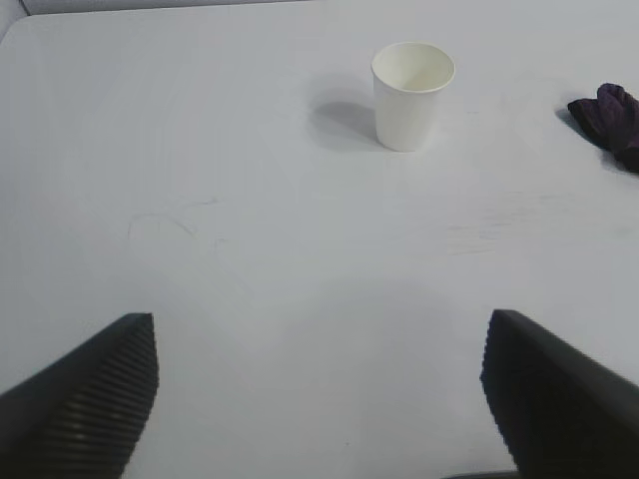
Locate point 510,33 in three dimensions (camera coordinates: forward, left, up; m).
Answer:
(0.614, -0.219, 0.228)

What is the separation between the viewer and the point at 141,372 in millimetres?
112

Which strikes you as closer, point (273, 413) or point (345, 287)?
point (273, 413)

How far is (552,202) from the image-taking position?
1.532ft

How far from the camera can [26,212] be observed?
47.0 cm

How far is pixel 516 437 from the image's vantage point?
4.26 inches

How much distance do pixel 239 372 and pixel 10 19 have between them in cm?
56.6

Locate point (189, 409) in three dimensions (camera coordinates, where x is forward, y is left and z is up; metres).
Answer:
(0.365, 0.096, -0.129)

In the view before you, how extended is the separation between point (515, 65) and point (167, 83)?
0.39 m

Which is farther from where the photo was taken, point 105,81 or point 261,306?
point 105,81

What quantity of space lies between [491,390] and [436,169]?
1.279 feet

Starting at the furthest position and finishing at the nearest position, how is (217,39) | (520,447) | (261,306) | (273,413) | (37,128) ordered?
(217,39)
(37,128)
(261,306)
(273,413)
(520,447)

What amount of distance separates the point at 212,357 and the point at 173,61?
0.37m

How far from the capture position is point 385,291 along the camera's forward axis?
0.42 m

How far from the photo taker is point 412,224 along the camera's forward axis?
1.493 ft

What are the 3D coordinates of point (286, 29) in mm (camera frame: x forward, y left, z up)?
(627, 48, 239)

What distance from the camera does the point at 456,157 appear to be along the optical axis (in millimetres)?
501

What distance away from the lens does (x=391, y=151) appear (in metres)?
0.51

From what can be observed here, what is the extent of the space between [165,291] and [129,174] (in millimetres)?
140

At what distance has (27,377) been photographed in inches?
14.97

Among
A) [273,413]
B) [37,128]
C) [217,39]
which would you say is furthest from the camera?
[217,39]

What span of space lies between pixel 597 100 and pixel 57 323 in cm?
52.8
